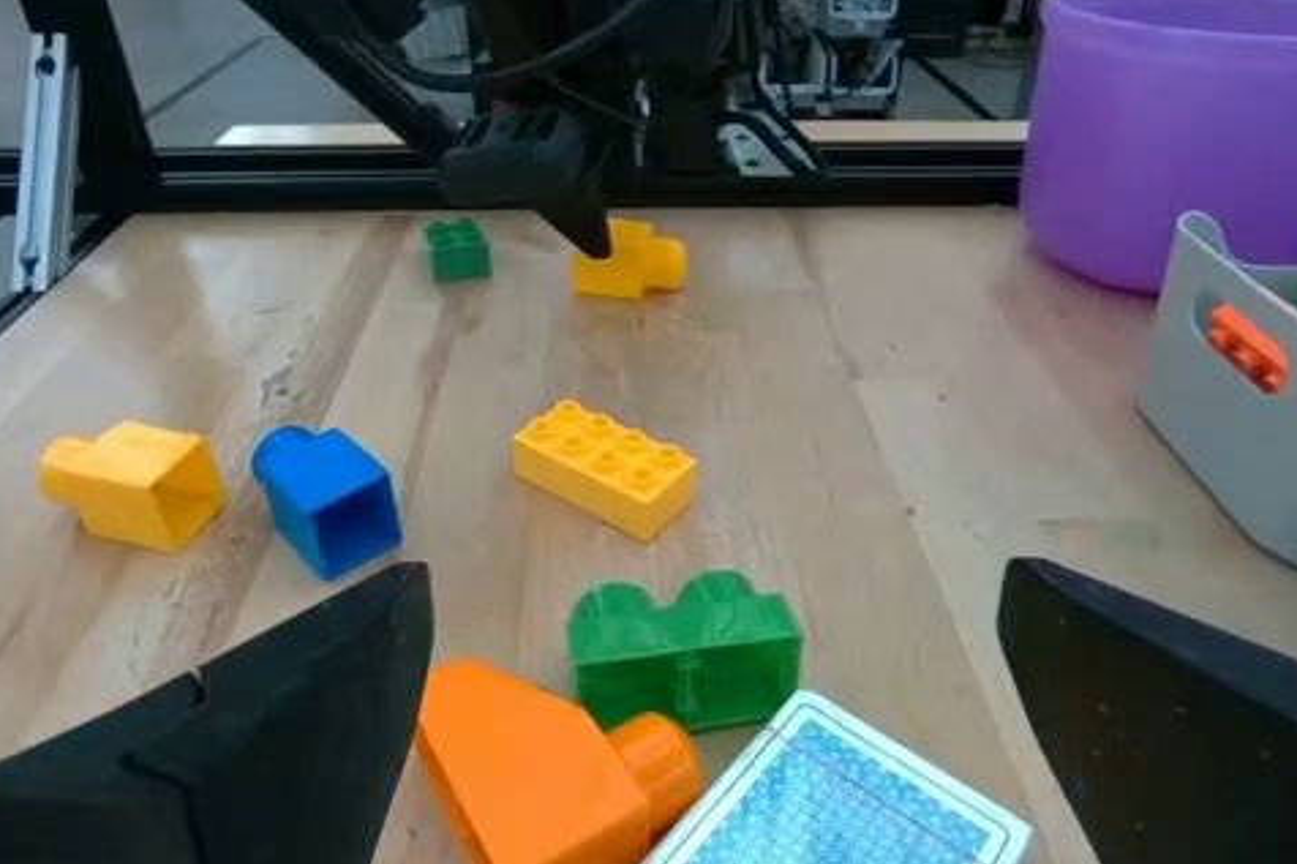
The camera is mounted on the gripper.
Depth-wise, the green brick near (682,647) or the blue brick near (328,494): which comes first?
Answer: the green brick
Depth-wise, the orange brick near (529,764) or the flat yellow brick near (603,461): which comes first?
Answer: the orange brick
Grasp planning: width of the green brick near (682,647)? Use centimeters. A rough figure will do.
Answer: 4cm
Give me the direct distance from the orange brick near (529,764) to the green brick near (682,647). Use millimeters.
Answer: 52mm
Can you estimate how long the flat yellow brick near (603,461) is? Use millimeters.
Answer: 68mm
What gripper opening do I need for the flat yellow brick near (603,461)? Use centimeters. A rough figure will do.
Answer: 4cm
